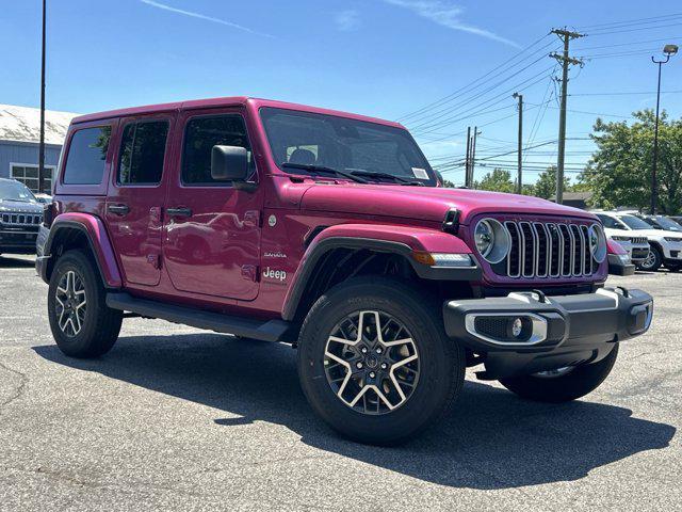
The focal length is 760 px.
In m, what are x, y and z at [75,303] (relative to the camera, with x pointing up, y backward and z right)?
(-0.40, -6.40, -2.23)

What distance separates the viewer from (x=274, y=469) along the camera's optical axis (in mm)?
3697

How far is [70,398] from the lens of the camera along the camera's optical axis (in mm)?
5027

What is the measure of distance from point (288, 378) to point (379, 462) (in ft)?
7.23

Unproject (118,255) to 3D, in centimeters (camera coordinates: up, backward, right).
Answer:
(0, -601, -175)

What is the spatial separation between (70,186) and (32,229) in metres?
9.59

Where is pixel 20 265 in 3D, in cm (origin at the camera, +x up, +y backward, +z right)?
(-19, -1622, -681)

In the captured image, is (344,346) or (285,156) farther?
(285,156)

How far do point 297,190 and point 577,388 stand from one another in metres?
2.33

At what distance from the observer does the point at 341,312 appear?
418 cm

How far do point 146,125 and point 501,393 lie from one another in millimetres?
3427

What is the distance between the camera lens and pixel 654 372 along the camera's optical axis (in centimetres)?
659

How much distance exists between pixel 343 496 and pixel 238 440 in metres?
1.01

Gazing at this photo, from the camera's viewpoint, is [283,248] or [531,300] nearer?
[531,300]

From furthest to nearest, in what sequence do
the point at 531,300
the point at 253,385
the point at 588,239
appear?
1. the point at 253,385
2. the point at 588,239
3. the point at 531,300

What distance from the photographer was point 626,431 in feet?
15.3

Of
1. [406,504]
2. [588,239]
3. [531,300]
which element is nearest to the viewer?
[406,504]

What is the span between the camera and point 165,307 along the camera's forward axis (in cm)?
560

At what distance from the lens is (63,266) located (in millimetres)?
6496

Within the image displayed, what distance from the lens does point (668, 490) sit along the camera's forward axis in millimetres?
3582

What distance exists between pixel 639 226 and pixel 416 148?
1760cm

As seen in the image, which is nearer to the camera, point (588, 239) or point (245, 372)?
point (588, 239)

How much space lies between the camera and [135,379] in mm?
5723
